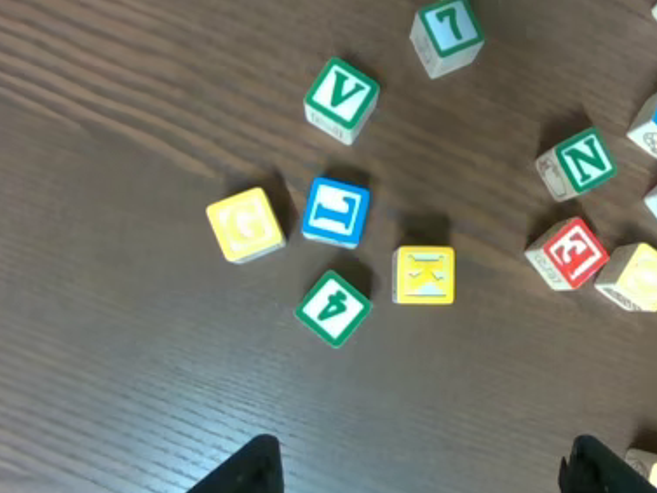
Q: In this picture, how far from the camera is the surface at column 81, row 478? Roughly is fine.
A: 319 mm
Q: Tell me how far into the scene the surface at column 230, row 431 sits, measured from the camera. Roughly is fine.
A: 319 mm
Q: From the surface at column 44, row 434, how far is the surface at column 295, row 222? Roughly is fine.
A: 173 mm
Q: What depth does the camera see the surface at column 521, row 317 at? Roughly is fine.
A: 322 mm
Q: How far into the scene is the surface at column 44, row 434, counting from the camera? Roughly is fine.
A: 321 mm
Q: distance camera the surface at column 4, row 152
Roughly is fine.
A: 334 mm
